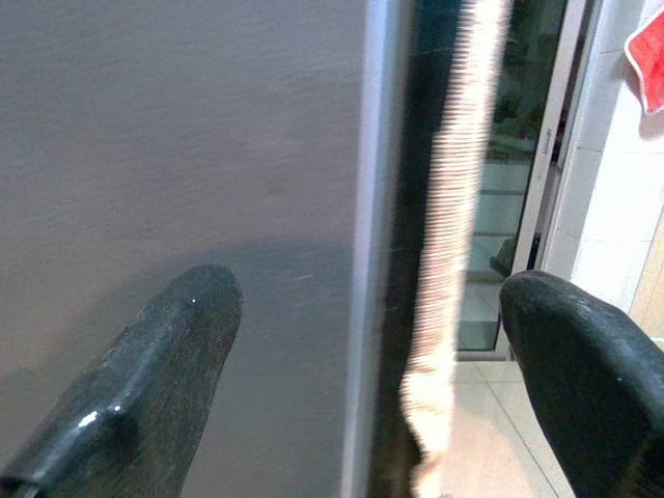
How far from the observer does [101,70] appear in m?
0.127

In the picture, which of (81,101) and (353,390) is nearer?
(81,101)

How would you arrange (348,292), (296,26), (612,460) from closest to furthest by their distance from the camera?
1. (612,460)
2. (296,26)
3. (348,292)

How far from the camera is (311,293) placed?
0.162m

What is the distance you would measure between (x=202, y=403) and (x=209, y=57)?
4.02 inches

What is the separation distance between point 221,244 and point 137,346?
0.294 feet

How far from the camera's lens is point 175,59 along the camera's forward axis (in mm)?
128

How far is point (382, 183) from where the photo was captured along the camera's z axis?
0.147 m

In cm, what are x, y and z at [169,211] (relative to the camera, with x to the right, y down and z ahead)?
(-5.7, -1.5, 14.6)

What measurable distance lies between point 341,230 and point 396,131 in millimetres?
39

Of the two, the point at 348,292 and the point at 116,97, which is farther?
the point at 348,292

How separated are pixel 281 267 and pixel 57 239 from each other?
7.8cm

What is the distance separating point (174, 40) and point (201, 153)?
0.110 ft

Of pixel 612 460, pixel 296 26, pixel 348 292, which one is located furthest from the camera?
pixel 348 292

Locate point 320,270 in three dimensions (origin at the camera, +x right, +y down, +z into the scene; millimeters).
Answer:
(-6, 6, 159)

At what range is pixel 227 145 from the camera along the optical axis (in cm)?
13.9

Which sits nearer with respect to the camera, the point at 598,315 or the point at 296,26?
the point at 598,315

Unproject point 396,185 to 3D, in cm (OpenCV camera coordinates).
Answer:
(2.1, -2.4, 14.8)

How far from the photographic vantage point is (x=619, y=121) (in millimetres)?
1149

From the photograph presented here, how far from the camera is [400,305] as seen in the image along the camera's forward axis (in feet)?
0.545

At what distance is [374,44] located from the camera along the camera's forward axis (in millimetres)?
131

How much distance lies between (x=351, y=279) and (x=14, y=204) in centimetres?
11.8

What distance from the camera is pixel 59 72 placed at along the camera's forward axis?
0.414 feet
